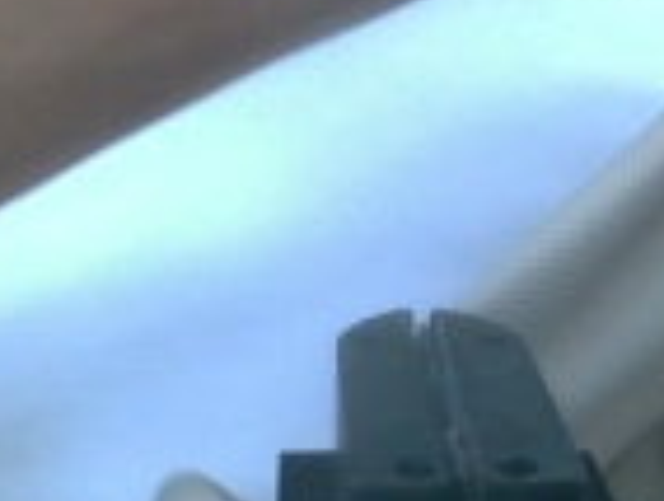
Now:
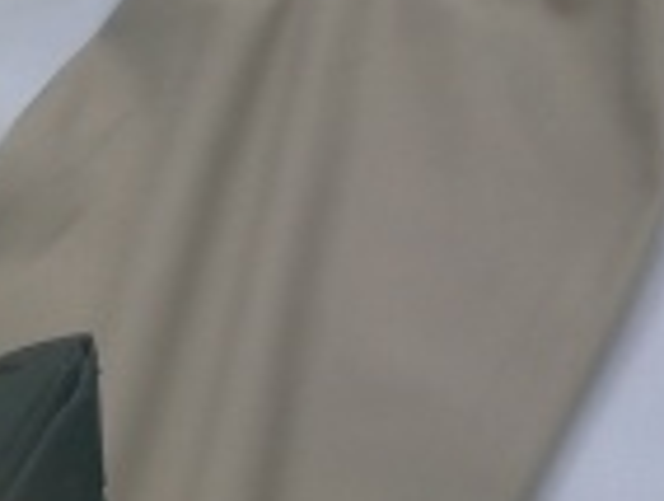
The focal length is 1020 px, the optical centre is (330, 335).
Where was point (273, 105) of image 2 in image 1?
out of view
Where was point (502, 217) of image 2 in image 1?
out of view
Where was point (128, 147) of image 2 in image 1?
out of view
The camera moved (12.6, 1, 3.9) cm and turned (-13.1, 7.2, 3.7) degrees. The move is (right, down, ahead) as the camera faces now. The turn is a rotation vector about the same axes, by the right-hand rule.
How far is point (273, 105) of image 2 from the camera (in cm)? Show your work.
In image 1: out of view, so can't triangulate
Estimated depth ~ 24.6 cm
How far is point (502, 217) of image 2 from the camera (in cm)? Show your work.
In image 1: out of view, so can't triangulate
Estimated depth ~ 21.6 cm
